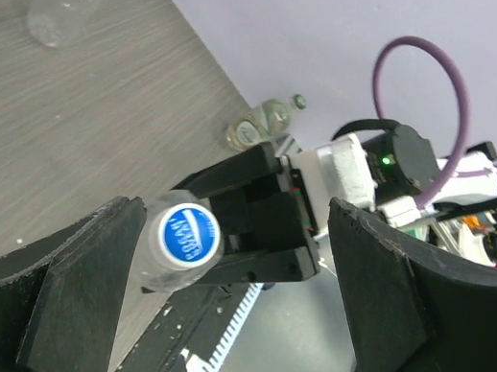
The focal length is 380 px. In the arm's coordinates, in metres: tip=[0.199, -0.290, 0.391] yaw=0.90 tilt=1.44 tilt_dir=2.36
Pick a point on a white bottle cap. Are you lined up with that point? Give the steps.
White bottle cap: pixel (185, 239)
Going straight down, the gripper lands at: (186, 226)
Gap right in the picture ~ 0.002 m
Gap up in the picture ~ -0.005 m
Picture right, in the arm's axes = (cos(yaw), sin(yaw)) = (cos(0.90), sin(0.90)) = (0.622, 0.783)
Picture up, in the arm's axes = (-sin(yaw), cos(yaw)) = (-0.783, 0.622)
Move = gap right * picture right + gap up * picture up = 0.002 * (0.622, 0.783) + (-0.005) * (-0.783, 0.622) = (0.005, -0.002) m
Target = tip + move = (0.199, -0.290) + (0.005, -0.002) = (0.204, -0.292) m
Distance to move = sqrt(0.005**2 + (-0.002)**2) = 0.005 m
Lined up (within 0.02 m)? 0.005 < 0.02, so yes
